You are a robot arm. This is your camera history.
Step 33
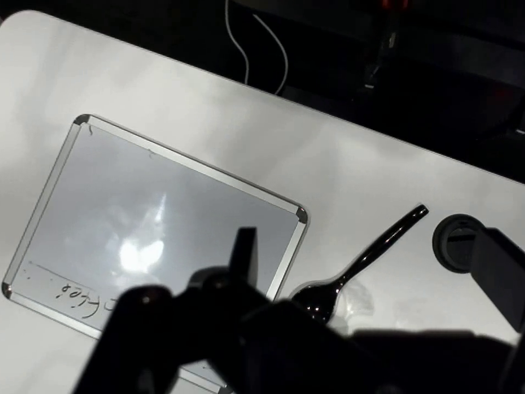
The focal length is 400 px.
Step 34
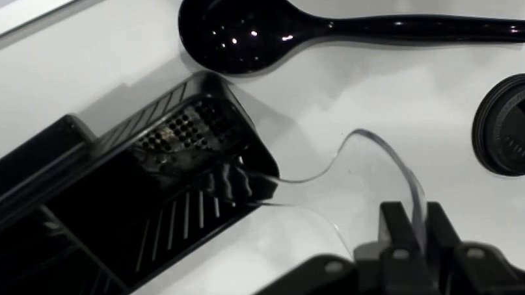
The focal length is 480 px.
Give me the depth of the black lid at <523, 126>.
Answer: ~13.3 inches
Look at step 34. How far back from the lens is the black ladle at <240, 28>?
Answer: ~11.8 inches
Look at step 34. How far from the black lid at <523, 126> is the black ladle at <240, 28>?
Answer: ~8.6 inches
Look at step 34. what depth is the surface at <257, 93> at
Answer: ~13.0 inches
